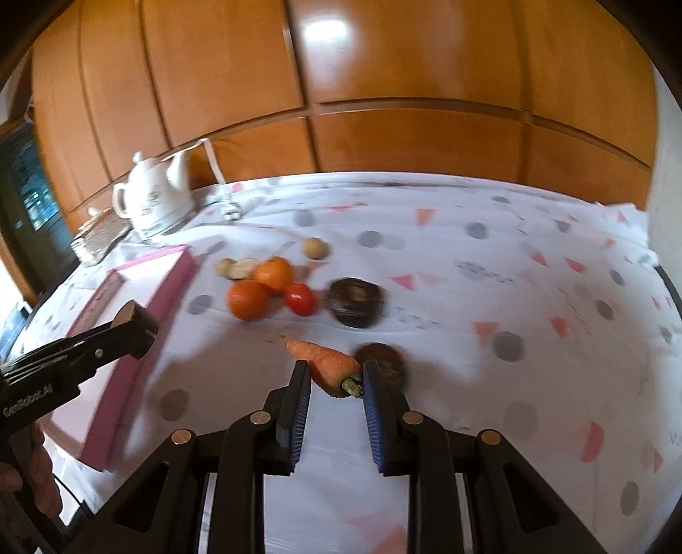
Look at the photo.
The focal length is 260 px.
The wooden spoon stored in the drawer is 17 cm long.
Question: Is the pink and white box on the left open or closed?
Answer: Open at the top

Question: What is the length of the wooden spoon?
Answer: 17 cm

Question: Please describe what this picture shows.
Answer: A robotic gripper holds a carrot above a table with a patterned white cloth, on which there are several fruits and vegetables, a pink and white box and a white teapot-shaped object.

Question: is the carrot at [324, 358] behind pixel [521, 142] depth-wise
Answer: No

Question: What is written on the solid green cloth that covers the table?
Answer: The cloth is not solid green; it is white with grey dots and reddish triangles.

